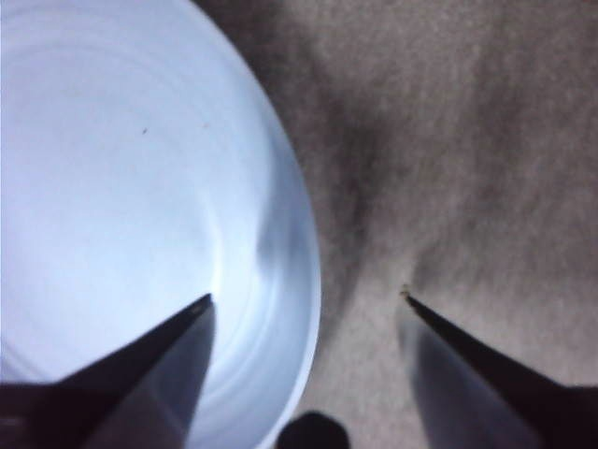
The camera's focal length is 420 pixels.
The plate near x=121, y=187 is at a depth of 157 mm.
The depth of pixel x=480, y=415 is 83 mm.
The distance separating pixel x=214, y=133 and the plate near x=121, y=187 is roughly 44 mm.
Pixel x=214, y=133 lies at roughly 142 mm from the camera.
Comparing pixel x=473, y=62 and pixel x=230, y=294, the more distant object is pixel x=230, y=294.
